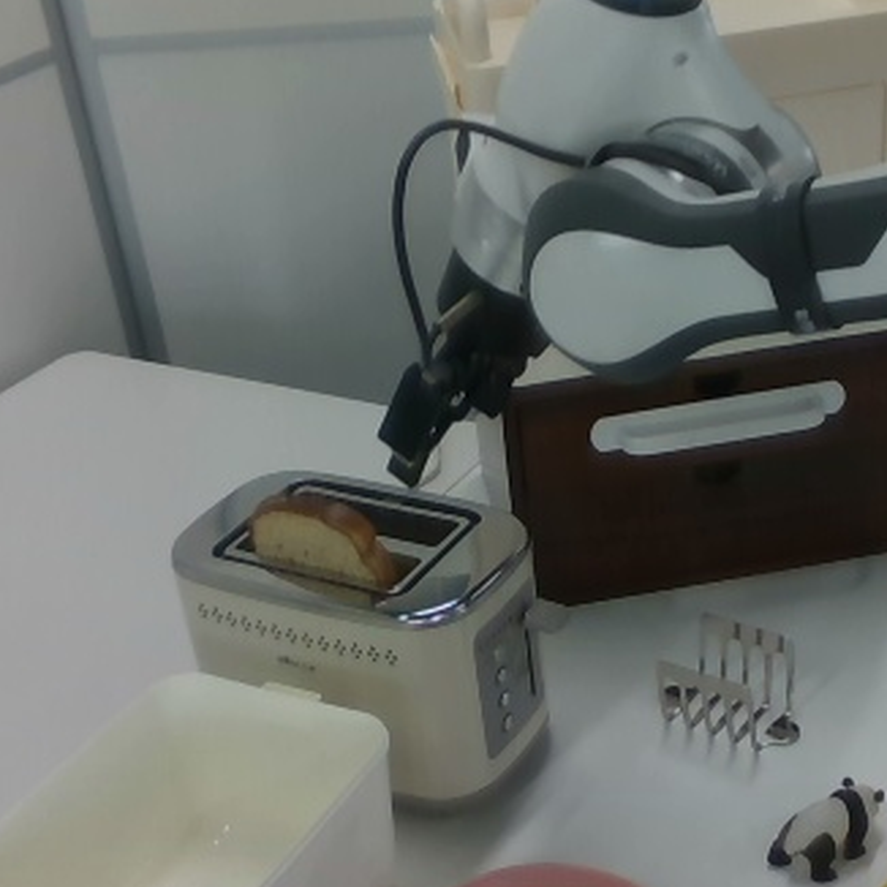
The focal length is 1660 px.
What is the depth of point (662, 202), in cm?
74.9
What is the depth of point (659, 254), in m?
0.744
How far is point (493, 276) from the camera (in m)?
0.909
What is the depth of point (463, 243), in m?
0.914
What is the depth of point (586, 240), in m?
0.756
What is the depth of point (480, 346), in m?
0.954
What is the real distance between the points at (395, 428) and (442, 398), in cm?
4.6
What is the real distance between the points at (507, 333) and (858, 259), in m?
0.285
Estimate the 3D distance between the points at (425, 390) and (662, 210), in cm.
24.9
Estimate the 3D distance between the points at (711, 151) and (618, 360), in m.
0.112
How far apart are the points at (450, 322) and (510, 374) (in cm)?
11.7
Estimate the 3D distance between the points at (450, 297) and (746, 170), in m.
0.218
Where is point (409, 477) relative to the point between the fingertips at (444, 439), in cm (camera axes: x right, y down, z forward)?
-1.9, 2.7, -4.3
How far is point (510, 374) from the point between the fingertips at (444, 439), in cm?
5.9
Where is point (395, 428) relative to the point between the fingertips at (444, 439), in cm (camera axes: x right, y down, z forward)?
-2.4, -0.1, -8.3
